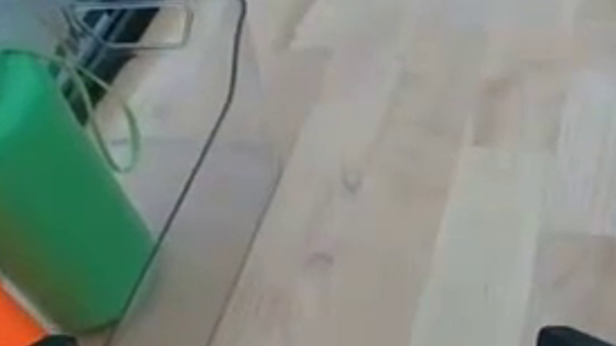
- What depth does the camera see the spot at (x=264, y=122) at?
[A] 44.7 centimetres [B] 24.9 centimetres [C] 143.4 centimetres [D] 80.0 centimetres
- [A] 44.7 centimetres
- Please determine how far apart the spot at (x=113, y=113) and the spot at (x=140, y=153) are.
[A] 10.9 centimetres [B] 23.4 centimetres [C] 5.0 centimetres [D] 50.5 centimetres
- [C] 5.0 centimetres
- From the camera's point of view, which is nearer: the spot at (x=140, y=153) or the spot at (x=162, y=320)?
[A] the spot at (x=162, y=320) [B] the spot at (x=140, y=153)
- [A] the spot at (x=162, y=320)
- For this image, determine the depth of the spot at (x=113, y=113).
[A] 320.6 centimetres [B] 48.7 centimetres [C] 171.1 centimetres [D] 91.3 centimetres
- [B] 48.7 centimetres
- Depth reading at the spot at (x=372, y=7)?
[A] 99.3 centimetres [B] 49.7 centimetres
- [B] 49.7 centimetres
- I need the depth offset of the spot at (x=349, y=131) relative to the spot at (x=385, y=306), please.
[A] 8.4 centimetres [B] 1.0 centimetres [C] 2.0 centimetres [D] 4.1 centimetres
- [A] 8.4 centimetres
